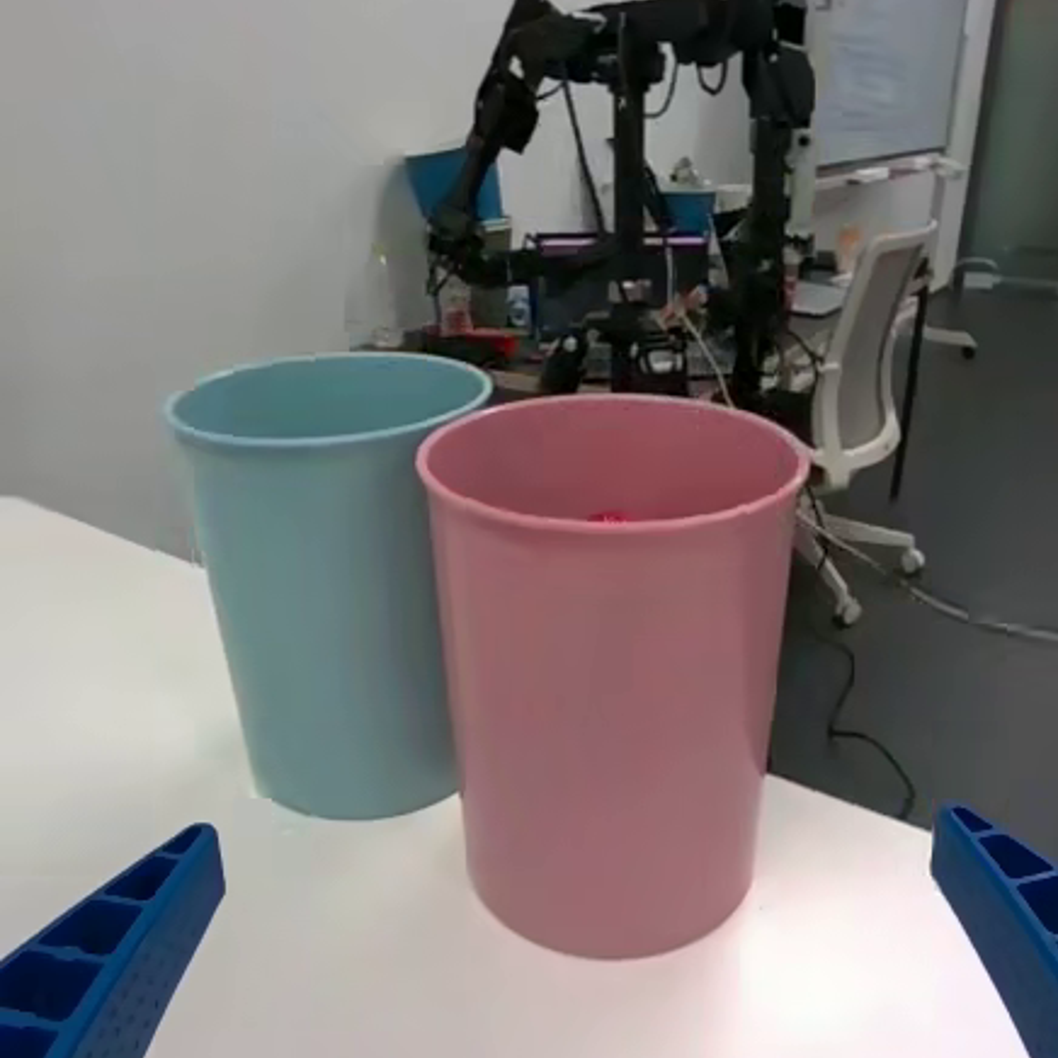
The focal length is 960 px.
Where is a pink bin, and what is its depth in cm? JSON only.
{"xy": [612, 673], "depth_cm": 36.3}
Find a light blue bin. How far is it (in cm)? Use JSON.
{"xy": [331, 578], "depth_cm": 45.7}
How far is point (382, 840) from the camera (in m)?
0.514
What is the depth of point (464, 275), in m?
1.151
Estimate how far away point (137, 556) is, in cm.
83.4
